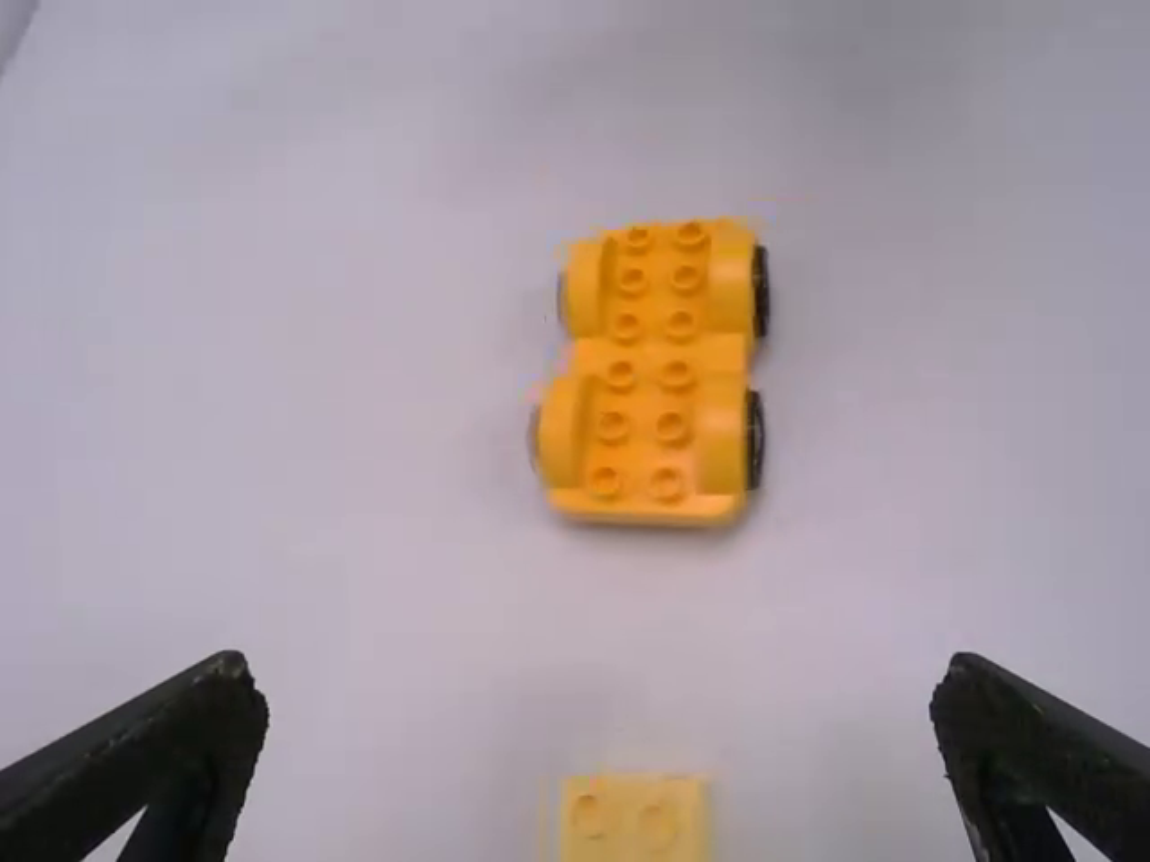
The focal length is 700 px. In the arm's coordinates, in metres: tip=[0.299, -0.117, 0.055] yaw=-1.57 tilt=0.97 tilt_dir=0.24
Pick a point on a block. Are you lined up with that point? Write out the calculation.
Block: at (633, 821)
Where the gripper would land if lowered straight down: (720, 738)
Gap right in the image ≈ -0.016 m
Gap up in the image ≈ -0.018 m
Image right, in the arm's axes = (cos(yaw), sin(yaw)) = (cos(-1.57), sin(-1.57)) = (0.001, -1.000)
Image up, in the arm's axes = (-sin(yaw), cos(yaw)) = (1.000, 0.001)
Move = gap right × image right + gap up × image up = -0.016 × (0.001, -1.000) + (-0.018) × (1.000, 0.001) = (-0.018, 0.016) m
Target = tip + move = (0.299, -0.117) + (-0.018, 0.016) = (0.281, -0.101) m
Distance to move = √((-0.018)² + 0.016²) = 0.024 m
Lined up (within 0.02 m)? 0.024 ≥ 0.02, so no
